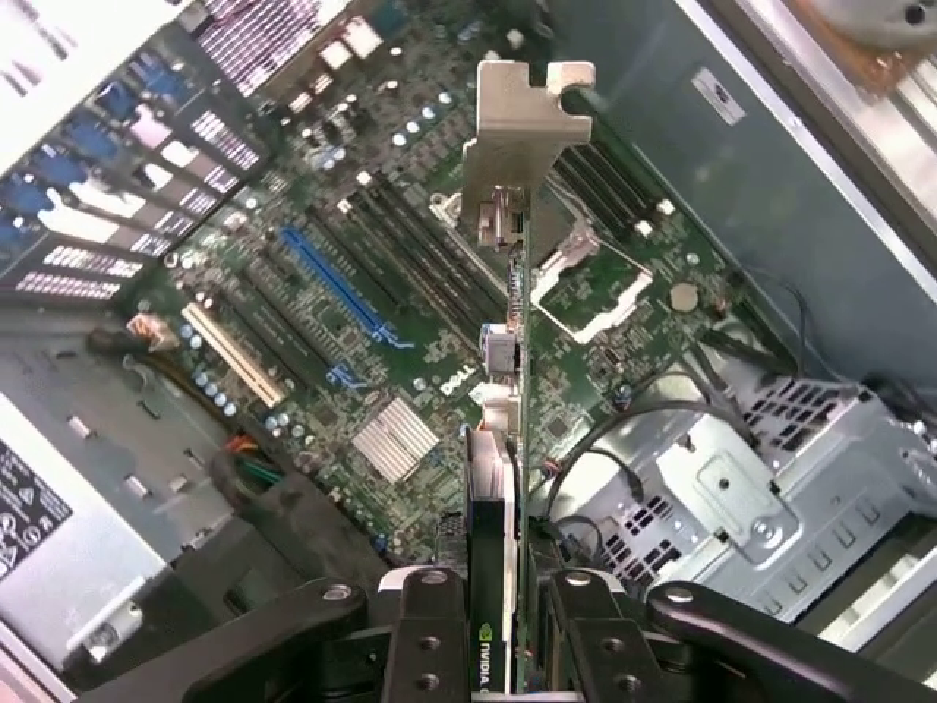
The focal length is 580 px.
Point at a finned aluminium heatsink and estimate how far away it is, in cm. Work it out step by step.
Position in the image: (394, 440)
Endpoints: (373, 417), (418, 465)
Apparent span = sqrt((418 - 373)**2 + (465 - 417)**2) = 66 px
Physical span ~ 4.4 cm
Distance = focal length * physical span / apparent span = 580 * 4.4 / 66 = 38.7 cm
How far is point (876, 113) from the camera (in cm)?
41.6
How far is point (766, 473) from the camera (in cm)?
31.7
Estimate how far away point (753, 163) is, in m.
0.29
